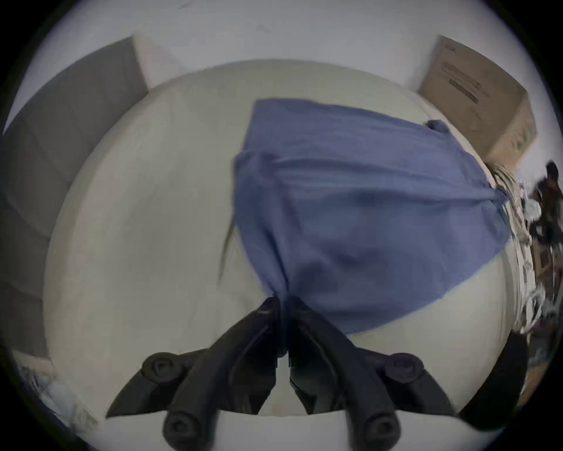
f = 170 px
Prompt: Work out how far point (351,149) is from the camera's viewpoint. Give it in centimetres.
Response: 21.1

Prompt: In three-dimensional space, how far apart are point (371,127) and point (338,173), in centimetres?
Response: 14.3

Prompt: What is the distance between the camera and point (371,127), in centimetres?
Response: 23.5

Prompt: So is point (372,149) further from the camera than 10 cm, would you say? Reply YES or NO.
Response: YES

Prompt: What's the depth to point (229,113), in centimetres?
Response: 21.0

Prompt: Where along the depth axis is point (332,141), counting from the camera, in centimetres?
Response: 21.5

